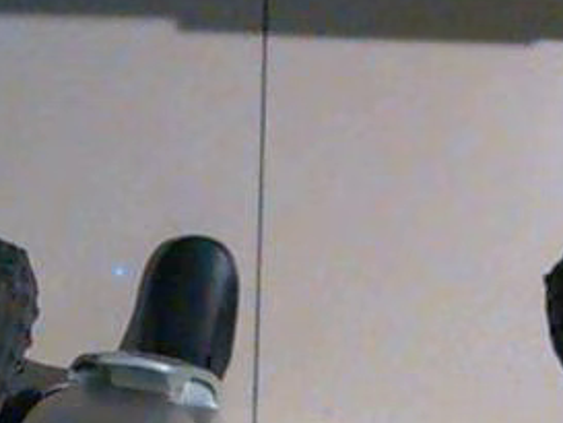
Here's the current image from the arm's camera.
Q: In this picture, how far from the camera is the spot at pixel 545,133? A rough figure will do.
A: ~0.64 meters
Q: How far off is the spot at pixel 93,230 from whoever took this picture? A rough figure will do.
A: ~0.62 meters
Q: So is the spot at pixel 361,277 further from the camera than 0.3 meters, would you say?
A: yes
